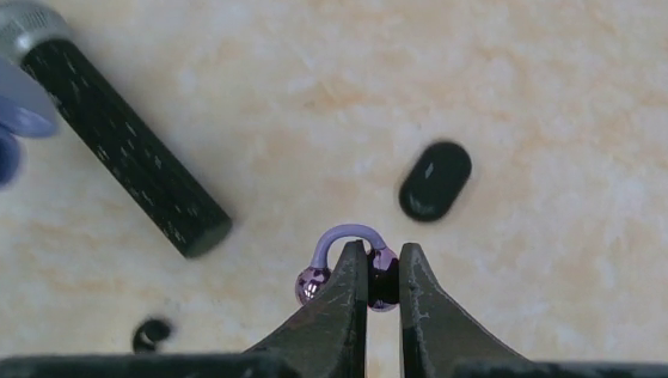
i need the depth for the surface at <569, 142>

About 0.392 m from the camera.

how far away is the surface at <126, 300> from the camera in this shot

0.369 m.

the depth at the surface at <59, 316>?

It's 0.367 m away.

